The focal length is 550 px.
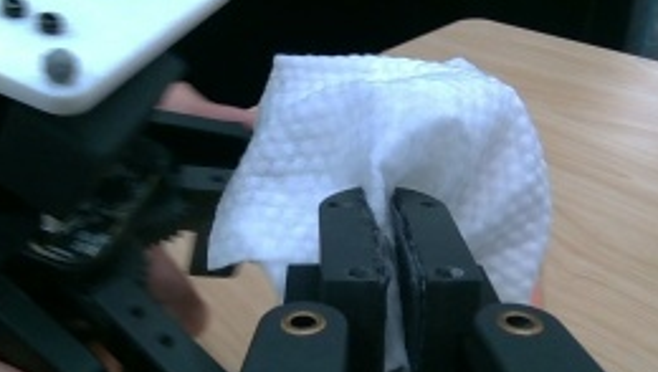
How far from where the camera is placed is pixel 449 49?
590 mm

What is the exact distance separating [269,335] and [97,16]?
0.237 ft

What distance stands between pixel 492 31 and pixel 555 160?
10.52 inches

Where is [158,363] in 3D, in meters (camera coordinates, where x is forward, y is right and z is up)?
(0.120, -0.037, -0.039)

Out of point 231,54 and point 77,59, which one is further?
point 231,54

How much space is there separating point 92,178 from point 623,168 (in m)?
0.369

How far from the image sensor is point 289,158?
128 mm

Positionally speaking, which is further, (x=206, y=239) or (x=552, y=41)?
(x=552, y=41)

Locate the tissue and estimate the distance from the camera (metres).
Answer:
[393, 137], 0.106 metres

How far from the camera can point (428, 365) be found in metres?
0.078

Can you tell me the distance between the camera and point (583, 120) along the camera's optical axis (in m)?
0.438

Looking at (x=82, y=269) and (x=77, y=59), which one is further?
(x=82, y=269)

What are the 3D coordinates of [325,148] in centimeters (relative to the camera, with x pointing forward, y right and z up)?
(12.3, -0.1, 0.8)

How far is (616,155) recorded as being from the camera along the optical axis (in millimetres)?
394

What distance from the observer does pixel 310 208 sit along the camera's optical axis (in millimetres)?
119

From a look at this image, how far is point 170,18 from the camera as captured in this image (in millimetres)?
111

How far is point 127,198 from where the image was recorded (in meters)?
0.139

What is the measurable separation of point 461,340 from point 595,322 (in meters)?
0.237
